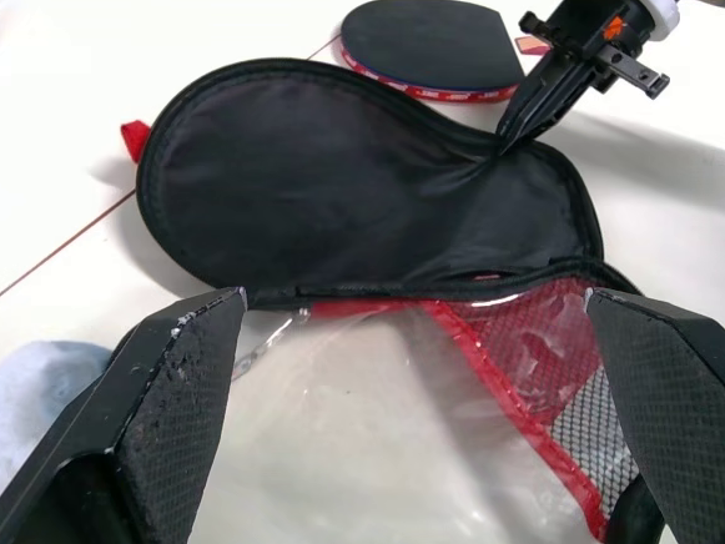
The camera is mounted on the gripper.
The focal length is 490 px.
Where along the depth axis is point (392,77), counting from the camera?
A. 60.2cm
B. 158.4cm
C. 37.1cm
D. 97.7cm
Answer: C
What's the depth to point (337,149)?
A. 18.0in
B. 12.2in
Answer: B
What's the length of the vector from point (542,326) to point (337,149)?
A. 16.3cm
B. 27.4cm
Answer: A
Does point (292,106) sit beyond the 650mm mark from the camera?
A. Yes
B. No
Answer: B
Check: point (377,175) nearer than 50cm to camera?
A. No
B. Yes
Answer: B
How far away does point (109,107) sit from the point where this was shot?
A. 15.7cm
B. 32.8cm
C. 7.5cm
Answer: B
